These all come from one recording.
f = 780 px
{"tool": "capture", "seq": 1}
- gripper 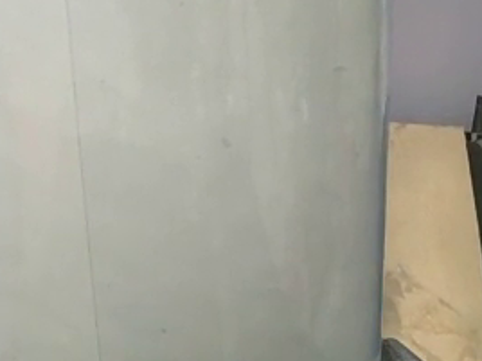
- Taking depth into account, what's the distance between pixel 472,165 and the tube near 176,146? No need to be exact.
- 24in
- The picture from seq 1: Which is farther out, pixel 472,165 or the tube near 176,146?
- Pixel 472,165
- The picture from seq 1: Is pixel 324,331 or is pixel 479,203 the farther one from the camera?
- Pixel 479,203
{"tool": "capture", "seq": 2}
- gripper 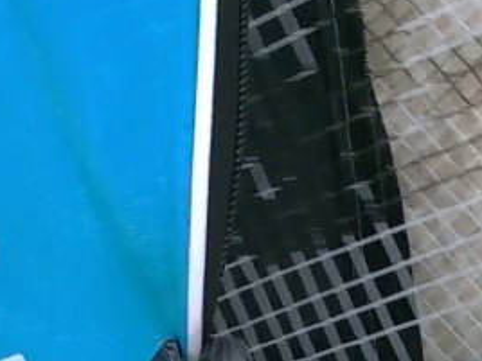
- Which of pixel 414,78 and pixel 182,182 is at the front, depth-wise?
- Pixel 182,182
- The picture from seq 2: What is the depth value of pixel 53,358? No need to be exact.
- 7in
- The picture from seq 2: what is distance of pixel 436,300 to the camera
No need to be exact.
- 12in
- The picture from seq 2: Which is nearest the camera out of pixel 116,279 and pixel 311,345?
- Pixel 116,279
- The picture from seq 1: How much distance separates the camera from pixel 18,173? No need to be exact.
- 3in
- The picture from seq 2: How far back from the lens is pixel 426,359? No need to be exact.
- 12in
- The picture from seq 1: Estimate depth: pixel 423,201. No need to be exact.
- 24in
